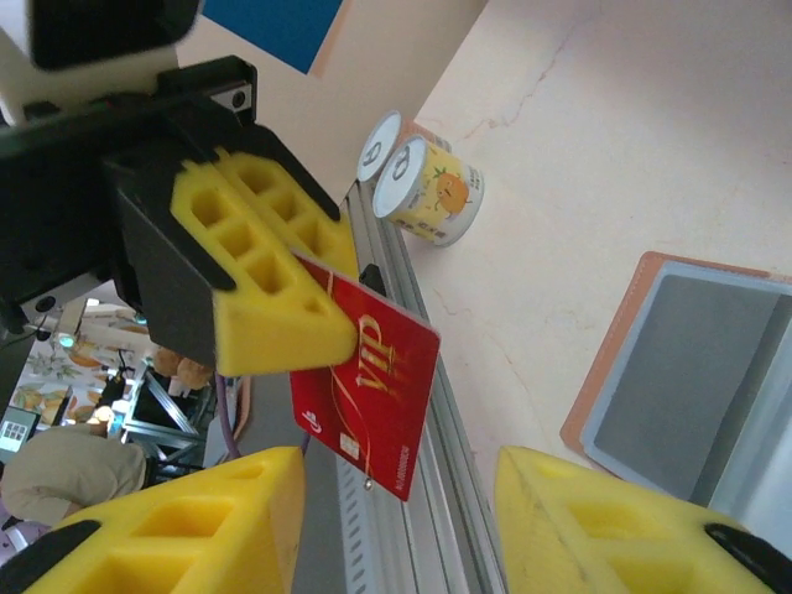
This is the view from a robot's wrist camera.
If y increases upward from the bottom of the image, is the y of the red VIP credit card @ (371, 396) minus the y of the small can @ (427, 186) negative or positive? negative
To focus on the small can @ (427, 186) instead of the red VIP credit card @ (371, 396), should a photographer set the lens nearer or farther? farther
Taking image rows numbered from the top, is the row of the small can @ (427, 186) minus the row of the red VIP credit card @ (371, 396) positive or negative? negative
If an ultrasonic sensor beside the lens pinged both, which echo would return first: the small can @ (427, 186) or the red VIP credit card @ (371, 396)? the red VIP credit card
